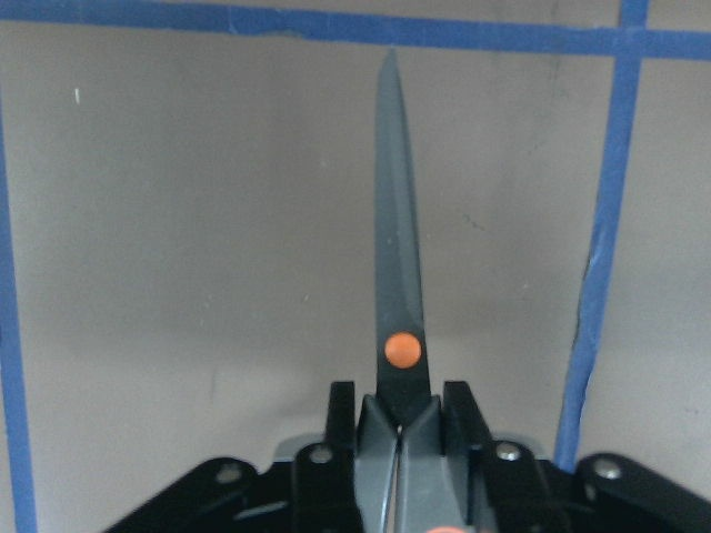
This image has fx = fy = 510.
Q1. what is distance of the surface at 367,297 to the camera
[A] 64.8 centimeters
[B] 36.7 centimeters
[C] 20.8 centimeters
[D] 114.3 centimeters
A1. [C]

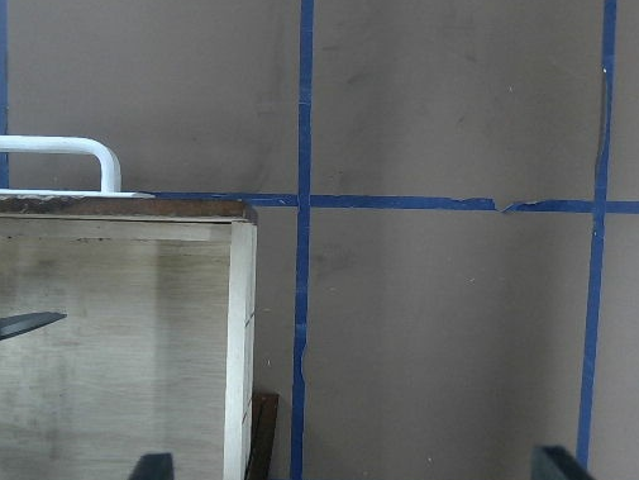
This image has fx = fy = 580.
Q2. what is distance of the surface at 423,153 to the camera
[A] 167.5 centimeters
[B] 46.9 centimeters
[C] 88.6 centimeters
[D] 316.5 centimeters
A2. [B]

